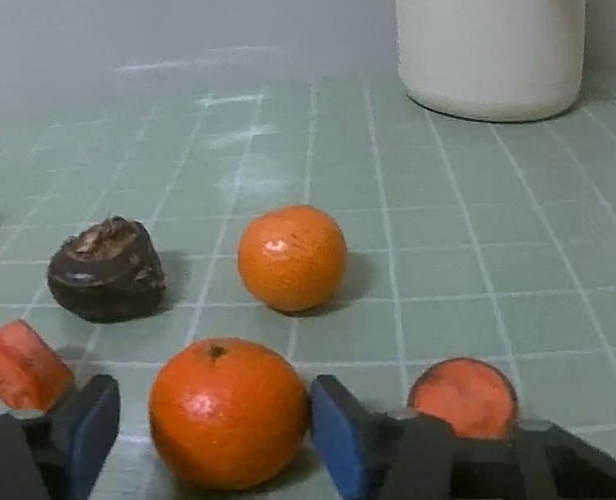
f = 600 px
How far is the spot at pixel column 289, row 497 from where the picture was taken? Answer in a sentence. The spot at pixel column 289, row 497 appears at a camera distance of 0.152 m.
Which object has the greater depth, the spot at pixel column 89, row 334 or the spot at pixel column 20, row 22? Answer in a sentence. As for the spot at pixel column 89, row 334 and the spot at pixel column 20, row 22, the farther away is the spot at pixel column 20, row 22.
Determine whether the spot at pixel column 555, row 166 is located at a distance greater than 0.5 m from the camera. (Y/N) N
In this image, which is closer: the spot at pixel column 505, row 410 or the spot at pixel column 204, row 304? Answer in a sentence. Comparing the spot at pixel column 505, row 410 and the spot at pixel column 204, row 304, the smaller distance from the camera belongs to the spot at pixel column 505, row 410.
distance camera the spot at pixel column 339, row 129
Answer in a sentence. The range from the camera to the spot at pixel column 339, row 129 is 0.362 m.
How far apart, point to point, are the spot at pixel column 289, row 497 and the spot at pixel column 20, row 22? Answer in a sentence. A string stretched from the spot at pixel column 289, row 497 to the spot at pixel column 20, row 22 would measure 0.474 m.
